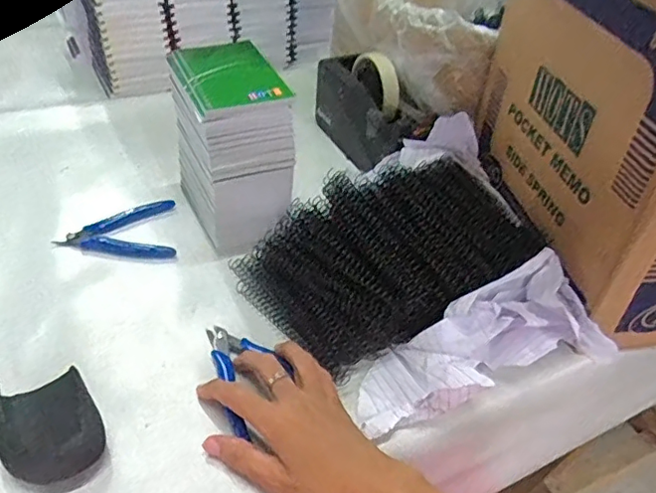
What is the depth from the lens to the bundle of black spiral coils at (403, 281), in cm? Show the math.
Opposite edges: (271, 324), (482, 184)
Real size across the view ~ 23.8 cm
Size in pixels = sqrt((482 - 271)**2 + (324 - 184)**2) = 253 px
Focal length ~ 560 px
Distance = focal length * real size / size in pixels = 560 * 23.8 / 253 = 52.7 cm
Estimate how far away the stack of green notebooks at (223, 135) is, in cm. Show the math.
Opposite edges: (227, 43), (249, 250)
Real size across the view ~ 20.9 cm
Size in pixels = sqrt((249 - 227)**2 + (250 - 43)**2) = 208 px
Distance = focal length * real size / size in pixels = 560 * 20.9 / 208 = 56.3 cm
